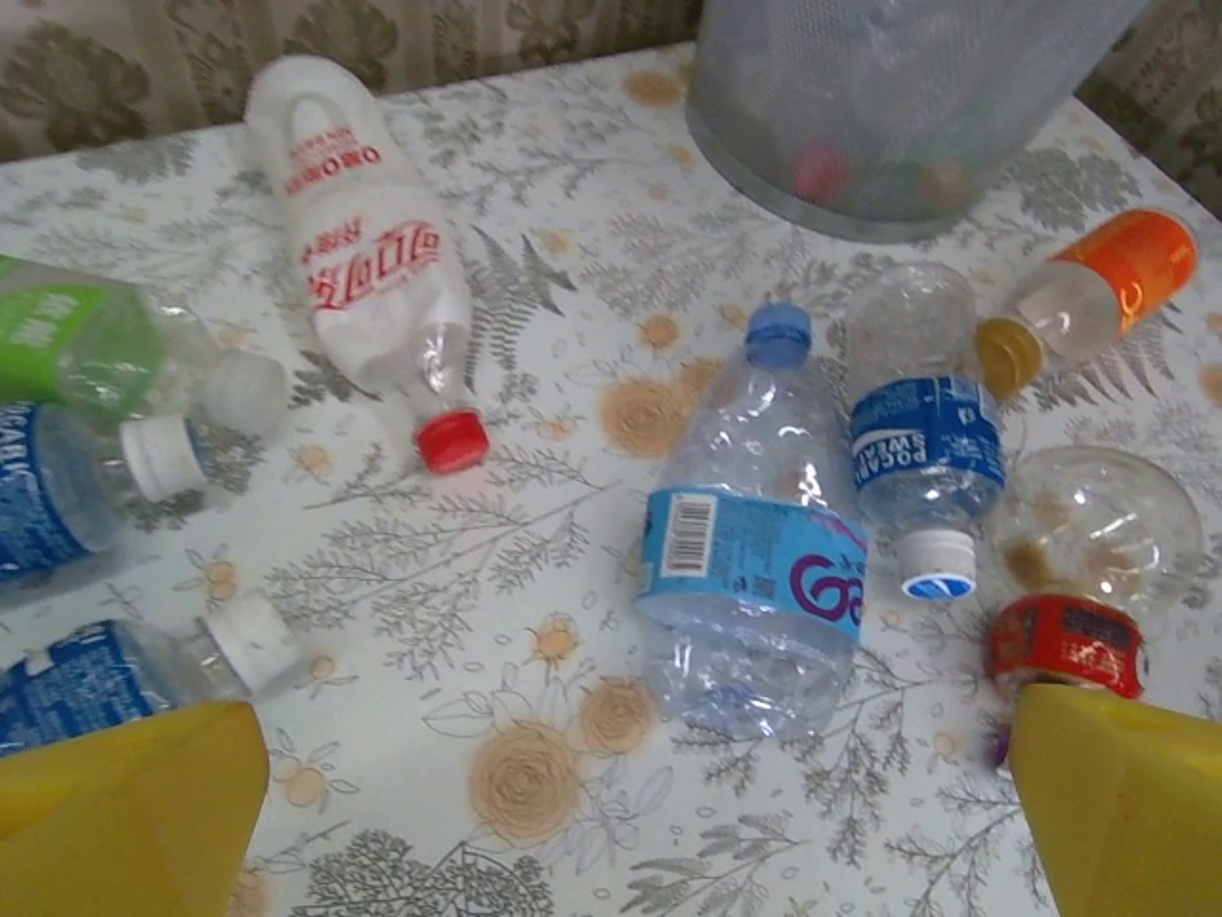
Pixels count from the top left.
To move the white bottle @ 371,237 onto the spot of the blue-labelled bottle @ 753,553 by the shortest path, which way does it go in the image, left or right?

right

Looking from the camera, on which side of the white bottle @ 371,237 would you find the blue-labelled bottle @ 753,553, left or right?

right

